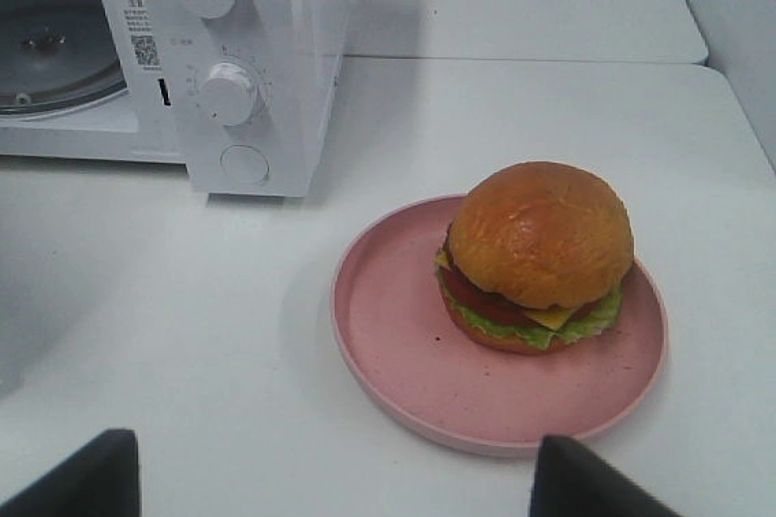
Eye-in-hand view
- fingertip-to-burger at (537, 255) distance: 285 millimeters
